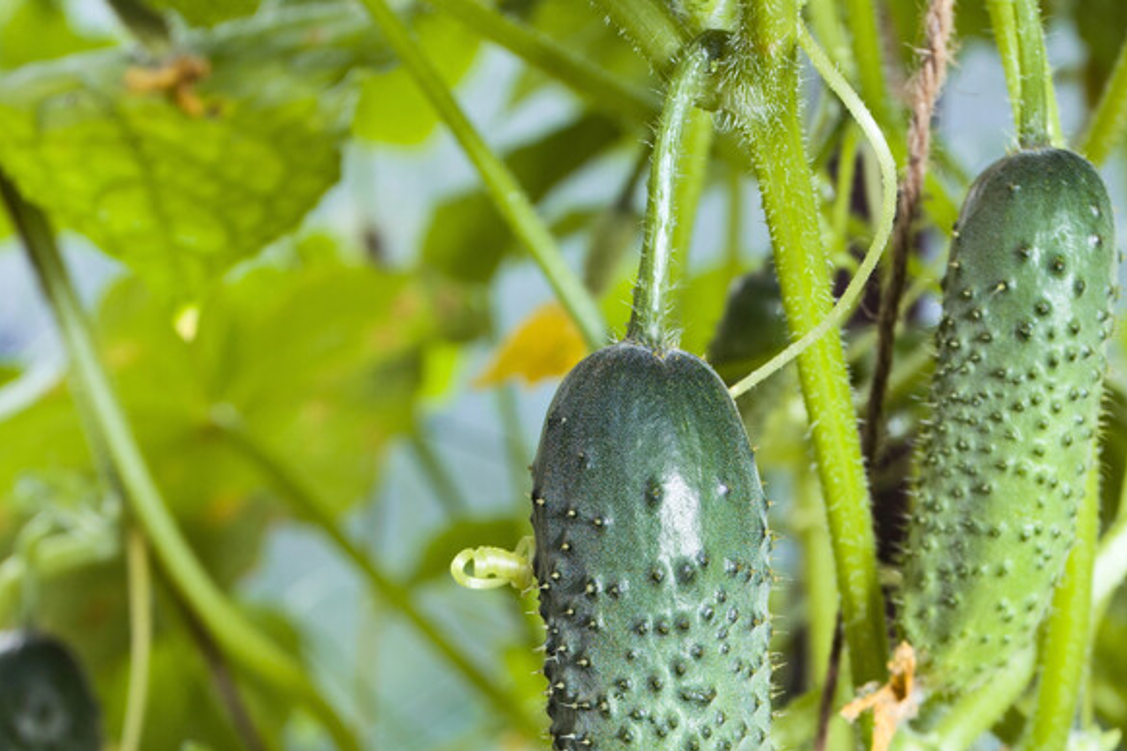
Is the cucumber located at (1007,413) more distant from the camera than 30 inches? no
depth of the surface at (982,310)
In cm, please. approx. 40.7 centimeters
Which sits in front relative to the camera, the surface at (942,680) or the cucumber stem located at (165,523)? the surface at (942,680)
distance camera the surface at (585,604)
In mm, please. approx. 378 millimeters
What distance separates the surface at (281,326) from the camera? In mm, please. approx. 773 millimeters
